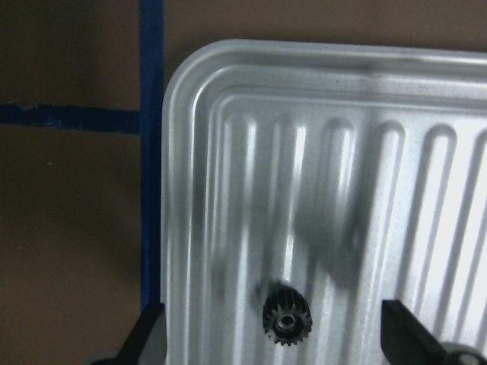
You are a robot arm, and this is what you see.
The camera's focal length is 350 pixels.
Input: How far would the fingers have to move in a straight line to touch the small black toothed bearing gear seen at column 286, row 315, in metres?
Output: 0.008 metres
